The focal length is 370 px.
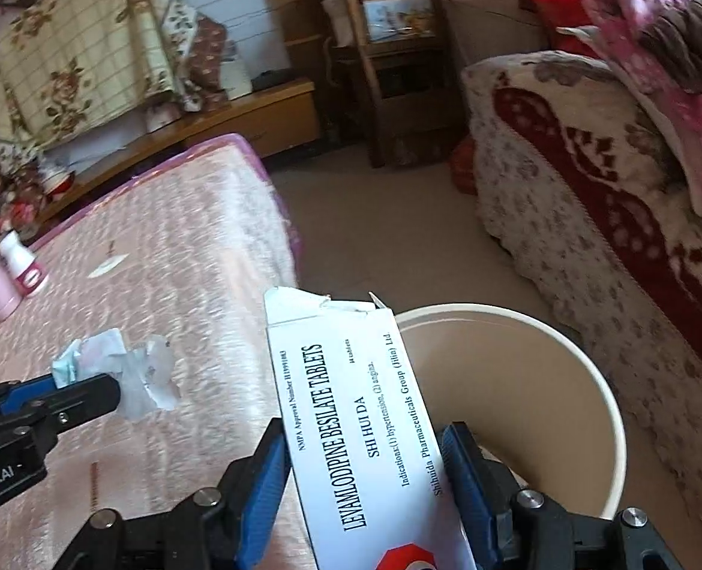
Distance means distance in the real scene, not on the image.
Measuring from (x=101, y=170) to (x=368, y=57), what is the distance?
1188 millimetres

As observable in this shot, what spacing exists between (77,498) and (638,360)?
0.70 m

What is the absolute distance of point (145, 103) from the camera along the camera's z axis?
1.34 m

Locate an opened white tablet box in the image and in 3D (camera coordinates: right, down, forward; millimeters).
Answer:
[358, 447], at (2, 46, 99)

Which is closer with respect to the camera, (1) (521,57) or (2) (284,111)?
(1) (521,57)

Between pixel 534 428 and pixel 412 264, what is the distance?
2.195 ft

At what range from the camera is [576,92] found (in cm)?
44.4

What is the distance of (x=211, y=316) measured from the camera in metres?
0.27

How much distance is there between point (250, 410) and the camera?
0.21 metres

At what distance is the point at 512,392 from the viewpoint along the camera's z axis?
13.89 inches

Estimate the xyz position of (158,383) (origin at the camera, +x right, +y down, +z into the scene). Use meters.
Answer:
(-0.098, 0.047, 0.163)

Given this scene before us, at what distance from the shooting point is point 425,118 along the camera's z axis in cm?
128.3

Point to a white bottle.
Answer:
[22, 264]

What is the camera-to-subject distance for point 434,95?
4.099 ft

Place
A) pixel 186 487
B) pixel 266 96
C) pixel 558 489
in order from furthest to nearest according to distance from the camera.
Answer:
pixel 266 96 > pixel 558 489 > pixel 186 487

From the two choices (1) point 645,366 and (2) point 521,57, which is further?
(2) point 521,57

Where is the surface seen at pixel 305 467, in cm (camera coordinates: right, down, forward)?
(-1.3, 5.1, 9.4)

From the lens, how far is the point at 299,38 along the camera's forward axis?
1.44 metres

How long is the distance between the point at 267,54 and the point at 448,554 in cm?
184.2
